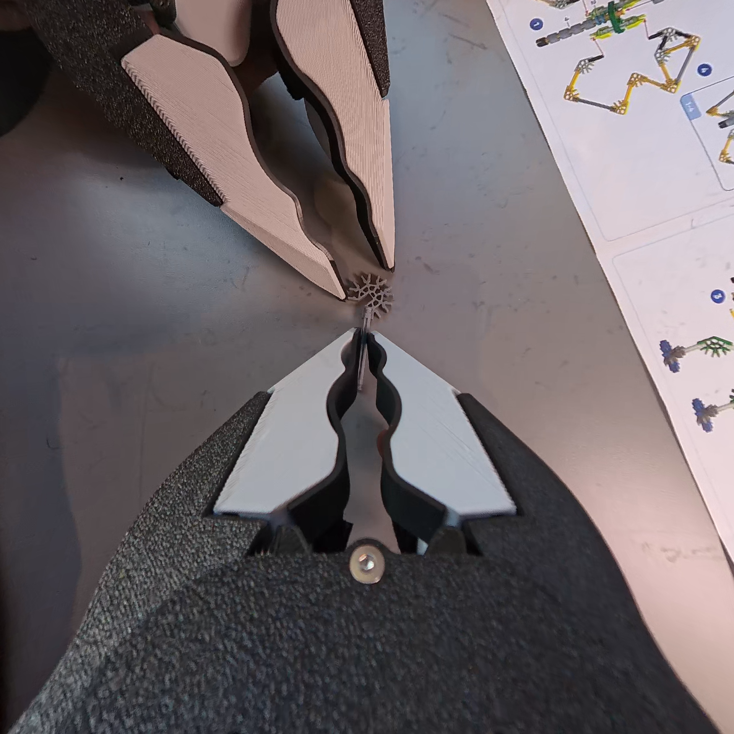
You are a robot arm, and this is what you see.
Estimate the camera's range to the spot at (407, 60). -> 16.7 centimeters.
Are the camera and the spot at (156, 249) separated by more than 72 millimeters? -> Yes.
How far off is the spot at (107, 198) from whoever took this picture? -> 16.8 centimeters.
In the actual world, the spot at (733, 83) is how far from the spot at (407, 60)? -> 16.6 centimeters.
